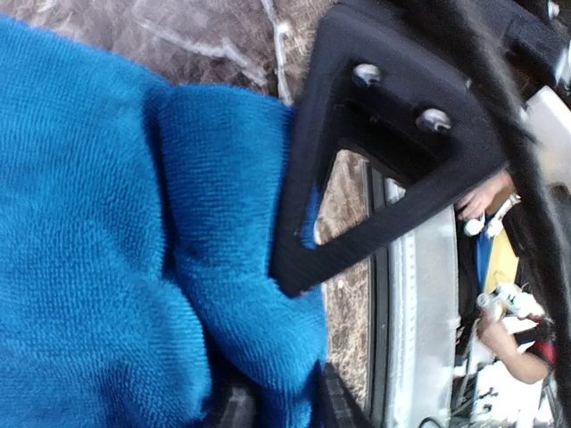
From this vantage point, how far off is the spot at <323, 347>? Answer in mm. It's roughly 87 millimetres from the lens.
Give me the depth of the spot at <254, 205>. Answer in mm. Roughly 78 millimetres.
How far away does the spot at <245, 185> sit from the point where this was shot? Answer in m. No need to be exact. It's 0.08 metres away.
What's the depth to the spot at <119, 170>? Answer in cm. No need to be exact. Looks like 7 centimetres.
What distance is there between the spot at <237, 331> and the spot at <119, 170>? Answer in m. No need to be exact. Looks like 0.05 metres.
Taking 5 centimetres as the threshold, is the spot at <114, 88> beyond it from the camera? yes
